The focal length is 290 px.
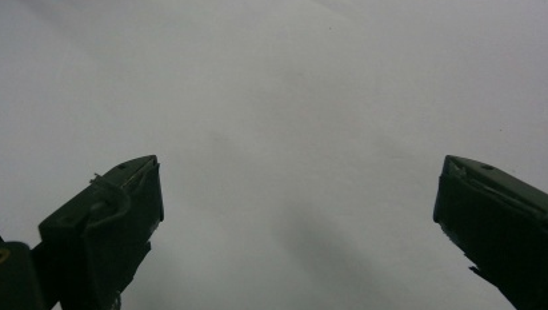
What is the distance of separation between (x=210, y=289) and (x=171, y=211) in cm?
4.6

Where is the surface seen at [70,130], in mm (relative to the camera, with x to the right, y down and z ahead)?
(-132, -16, 184)

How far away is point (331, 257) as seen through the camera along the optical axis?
14.9 cm

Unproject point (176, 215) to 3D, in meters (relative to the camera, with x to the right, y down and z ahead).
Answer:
(-0.054, 0.033, 0.159)

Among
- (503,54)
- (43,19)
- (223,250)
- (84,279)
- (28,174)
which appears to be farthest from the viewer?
(43,19)

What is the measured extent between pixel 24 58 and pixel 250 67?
170mm

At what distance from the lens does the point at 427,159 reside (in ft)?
0.561

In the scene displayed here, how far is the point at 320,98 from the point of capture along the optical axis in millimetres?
192

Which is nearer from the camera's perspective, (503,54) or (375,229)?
(375,229)

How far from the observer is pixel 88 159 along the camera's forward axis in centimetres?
17.5

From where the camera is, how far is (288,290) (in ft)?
0.466

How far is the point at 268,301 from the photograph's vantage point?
0.140 m

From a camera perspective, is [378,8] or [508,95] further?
[378,8]

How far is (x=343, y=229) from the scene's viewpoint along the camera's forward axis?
0.155 m

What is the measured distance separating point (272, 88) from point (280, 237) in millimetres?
98

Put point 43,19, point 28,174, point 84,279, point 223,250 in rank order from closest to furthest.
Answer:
point 84,279, point 223,250, point 28,174, point 43,19

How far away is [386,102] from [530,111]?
0.293 feet

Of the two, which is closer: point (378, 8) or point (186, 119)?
point (186, 119)

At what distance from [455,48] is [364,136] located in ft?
0.340

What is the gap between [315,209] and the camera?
160mm

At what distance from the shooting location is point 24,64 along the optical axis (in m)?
0.209

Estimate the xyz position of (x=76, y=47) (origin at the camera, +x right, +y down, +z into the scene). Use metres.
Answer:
(-0.150, -0.082, 0.216)

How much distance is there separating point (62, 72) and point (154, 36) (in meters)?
0.070
